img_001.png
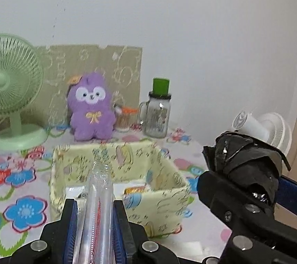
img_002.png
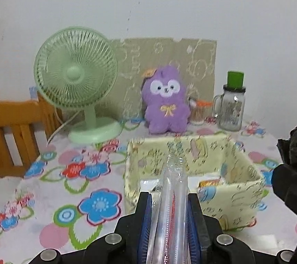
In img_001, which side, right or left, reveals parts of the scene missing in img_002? Right
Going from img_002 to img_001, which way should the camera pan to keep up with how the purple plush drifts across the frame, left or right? Left
